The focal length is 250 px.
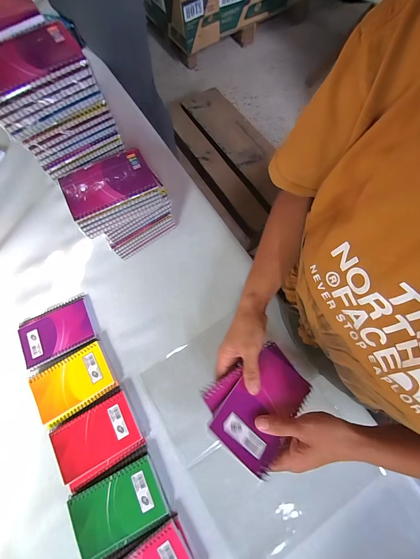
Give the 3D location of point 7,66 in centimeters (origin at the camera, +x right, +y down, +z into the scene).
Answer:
(-24.0, -25.3, 29.9)

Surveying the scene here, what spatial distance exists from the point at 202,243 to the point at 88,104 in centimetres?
28.9

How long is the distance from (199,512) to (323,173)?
1.628 ft

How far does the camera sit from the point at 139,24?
34.43 inches

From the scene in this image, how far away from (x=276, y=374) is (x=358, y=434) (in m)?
0.107

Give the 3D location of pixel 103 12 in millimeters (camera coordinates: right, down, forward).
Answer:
(-334, -836, 786)

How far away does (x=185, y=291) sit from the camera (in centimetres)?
50.3

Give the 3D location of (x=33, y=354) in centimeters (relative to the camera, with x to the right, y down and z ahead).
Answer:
(-32.2, 13.6, 45.8)

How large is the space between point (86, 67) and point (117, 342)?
40.7 centimetres

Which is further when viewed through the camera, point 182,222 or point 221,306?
point 182,222

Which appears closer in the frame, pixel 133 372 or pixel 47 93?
pixel 47 93

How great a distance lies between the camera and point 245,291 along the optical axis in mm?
355

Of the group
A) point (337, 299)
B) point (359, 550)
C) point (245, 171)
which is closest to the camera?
point (337, 299)

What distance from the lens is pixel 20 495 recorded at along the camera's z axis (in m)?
0.392

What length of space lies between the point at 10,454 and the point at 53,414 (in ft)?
0.323

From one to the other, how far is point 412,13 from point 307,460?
14.96 inches

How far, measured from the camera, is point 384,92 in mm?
167

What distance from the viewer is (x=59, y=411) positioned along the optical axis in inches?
16.27

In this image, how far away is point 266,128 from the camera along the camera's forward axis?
5.653ft

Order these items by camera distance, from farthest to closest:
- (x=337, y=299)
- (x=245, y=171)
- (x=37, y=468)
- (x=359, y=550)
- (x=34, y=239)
(x=245, y=171), (x=34, y=239), (x=37, y=468), (x=359, y=550), (x=337, y=299)

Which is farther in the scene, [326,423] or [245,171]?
[245,171]

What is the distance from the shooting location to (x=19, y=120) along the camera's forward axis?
31.6cm

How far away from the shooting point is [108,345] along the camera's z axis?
461mm
